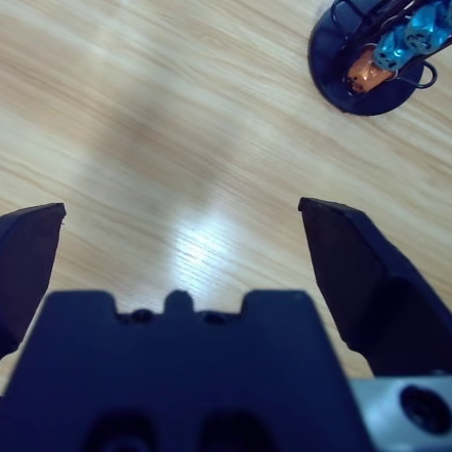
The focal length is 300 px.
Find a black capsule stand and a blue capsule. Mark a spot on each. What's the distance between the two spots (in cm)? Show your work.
Black capsule stand: pixel (356, 21), depth ≈ 27.4 cm
Blue capsule: pixel (393, 52), depth ≈ 21.3 cm
Difference in the image plane ≈ 6.3 cm
Depth difference = 27.4 - 21.3 = 6.1 cm
Distance = √(difference in the image plane² + depth difference²) = √(6.3² + 6.1²) = 8.8 cm
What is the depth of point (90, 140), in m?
0.280
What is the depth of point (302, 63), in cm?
28.5
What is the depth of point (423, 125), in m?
0.293
